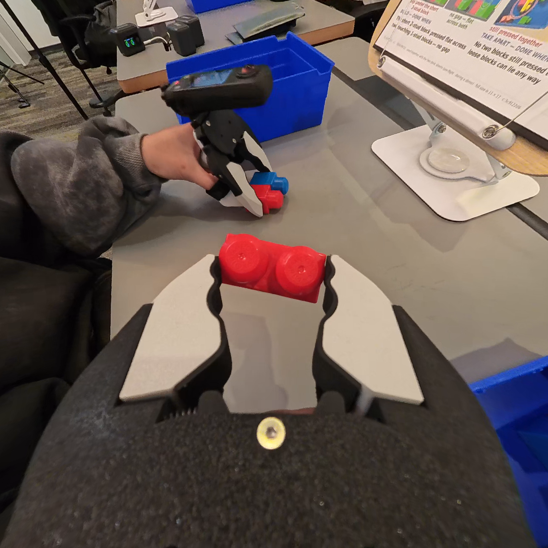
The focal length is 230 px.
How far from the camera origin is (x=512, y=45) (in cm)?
21.9

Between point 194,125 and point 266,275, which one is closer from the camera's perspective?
point 266,275

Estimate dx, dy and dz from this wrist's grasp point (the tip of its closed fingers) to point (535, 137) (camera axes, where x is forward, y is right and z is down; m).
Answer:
(0.063, 0.235, -0.113)

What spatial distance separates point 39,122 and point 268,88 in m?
3.31

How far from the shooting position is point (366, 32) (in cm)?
100.4

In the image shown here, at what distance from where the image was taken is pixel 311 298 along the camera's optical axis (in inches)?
5.33

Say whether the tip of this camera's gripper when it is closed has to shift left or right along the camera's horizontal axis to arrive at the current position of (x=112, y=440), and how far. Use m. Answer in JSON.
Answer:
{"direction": "left", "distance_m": 0.035}

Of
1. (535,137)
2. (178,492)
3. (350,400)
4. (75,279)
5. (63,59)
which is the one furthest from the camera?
(63,59)

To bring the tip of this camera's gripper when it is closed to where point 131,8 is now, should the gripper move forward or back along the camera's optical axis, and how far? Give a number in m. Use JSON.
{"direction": "forward", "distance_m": 0.973}

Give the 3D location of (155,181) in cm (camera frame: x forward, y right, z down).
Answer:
(35.0, -18.1, -14.0)

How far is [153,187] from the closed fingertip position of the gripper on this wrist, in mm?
314

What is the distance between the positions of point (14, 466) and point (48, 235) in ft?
0.98

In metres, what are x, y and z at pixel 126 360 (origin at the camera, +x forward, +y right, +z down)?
(0.068, -0.044, 0.026)

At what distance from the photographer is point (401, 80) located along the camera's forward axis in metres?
0.29

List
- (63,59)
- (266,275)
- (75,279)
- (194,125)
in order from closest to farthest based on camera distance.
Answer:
(266,275) < (194,125) < (75,279) < (63,59)

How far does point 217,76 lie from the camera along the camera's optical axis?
0.25 metres

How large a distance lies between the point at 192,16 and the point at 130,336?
1031mm

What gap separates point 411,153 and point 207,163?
36.0 cm

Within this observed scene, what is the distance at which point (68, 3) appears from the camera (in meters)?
1.54

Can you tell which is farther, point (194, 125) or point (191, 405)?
point (194, 125)

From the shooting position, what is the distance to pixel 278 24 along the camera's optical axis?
0.69m

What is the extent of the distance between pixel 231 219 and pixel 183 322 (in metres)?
0.32

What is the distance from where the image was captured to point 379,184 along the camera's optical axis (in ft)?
1.27

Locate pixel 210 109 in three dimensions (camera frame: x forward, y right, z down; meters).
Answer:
(0.261, -0.072, -0.187)

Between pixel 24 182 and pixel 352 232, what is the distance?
461 millimetres

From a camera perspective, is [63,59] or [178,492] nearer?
[178,492]

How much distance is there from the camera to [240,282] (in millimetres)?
128
